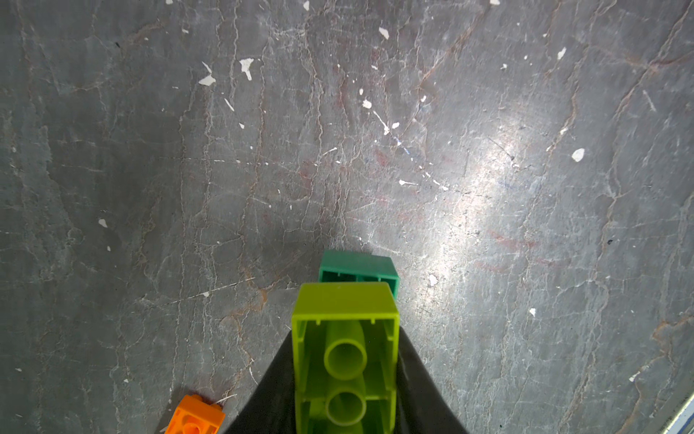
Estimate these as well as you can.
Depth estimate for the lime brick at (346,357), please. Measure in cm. It's roughly 7.4 cm from the lens.
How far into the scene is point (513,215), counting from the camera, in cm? 15.1 cm, roughly.
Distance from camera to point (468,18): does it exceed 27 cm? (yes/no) No.
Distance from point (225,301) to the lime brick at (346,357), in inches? About 4.9 in, straight-line.
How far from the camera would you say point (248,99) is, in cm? About 14.1 cm.
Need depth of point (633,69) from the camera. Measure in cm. 13.5 cm, roughly.
